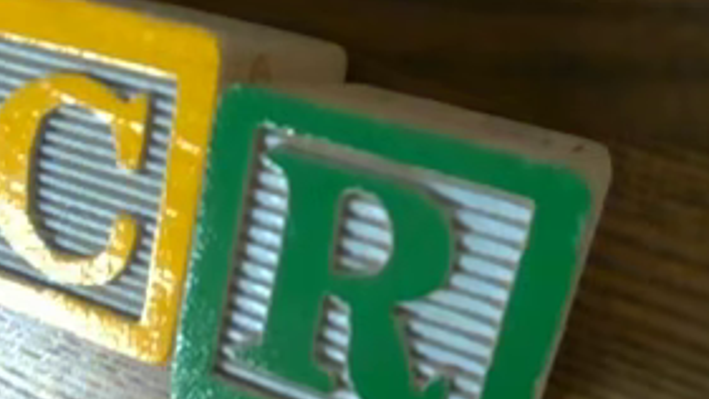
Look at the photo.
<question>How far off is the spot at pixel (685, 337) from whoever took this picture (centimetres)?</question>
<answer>8.7</answer>
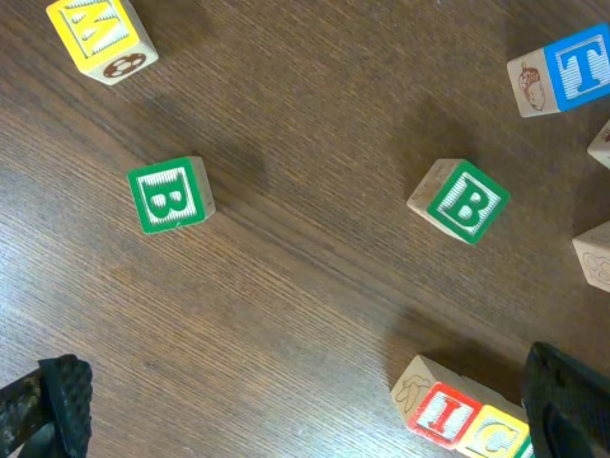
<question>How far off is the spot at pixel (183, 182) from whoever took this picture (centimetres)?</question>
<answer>18.5</answer>
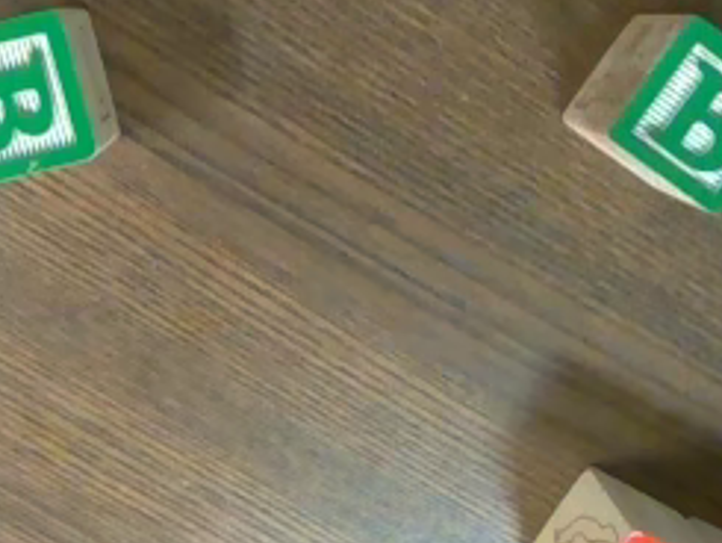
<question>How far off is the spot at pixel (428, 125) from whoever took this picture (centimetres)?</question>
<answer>22.2</answer>
